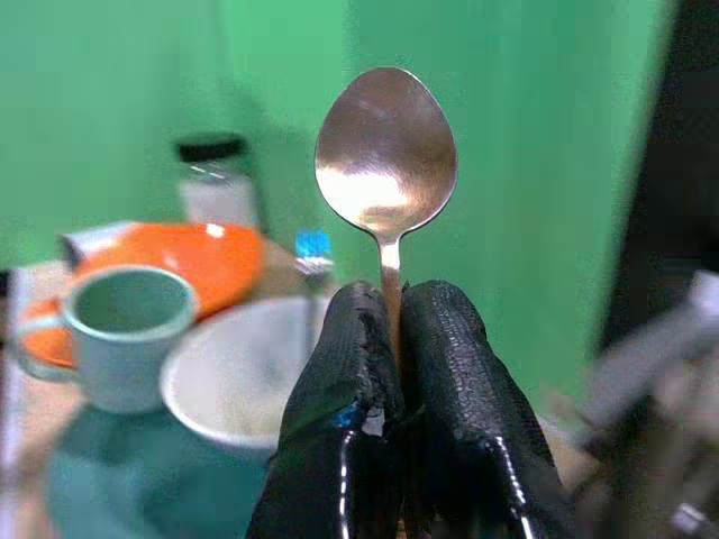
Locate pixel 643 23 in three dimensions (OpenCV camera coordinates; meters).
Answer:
(0.125, -0.107, 0.200)

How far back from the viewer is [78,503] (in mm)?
260

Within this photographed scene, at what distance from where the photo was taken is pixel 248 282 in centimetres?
43.6

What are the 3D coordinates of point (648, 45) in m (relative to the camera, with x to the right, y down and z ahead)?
(0.128, -0.097, 0.201)

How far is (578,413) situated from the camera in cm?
29.6

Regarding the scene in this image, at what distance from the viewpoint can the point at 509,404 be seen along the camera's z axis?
0.062 m

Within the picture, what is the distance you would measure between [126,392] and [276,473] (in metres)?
0.273

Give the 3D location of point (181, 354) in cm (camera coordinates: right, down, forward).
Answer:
(-11.8, 5.9, 30.1)

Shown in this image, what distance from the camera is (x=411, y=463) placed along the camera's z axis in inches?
2.61

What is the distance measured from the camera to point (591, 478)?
297mm

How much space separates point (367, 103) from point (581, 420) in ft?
0.876

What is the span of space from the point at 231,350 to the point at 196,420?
0.064 meters

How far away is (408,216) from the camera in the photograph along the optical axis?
0.400ft

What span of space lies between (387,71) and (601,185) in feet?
0.520

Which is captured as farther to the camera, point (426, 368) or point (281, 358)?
point (281, 358)

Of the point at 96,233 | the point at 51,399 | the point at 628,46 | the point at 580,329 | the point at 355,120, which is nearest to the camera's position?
the point at 355,120

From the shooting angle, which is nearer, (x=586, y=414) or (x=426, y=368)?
(x=426, y=368)

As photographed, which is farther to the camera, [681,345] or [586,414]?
[681,345]

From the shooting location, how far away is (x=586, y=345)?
27.2 centimetres

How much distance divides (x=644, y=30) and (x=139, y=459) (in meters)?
0.372

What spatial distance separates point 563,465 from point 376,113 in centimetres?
27.9

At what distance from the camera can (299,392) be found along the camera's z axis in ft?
0.220

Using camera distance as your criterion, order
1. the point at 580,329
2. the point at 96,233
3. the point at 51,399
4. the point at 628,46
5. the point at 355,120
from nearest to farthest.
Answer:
the point at 355,120 → the point at 628,46 → the point at 580,329 → the point at 51,399 → the point at 96,233
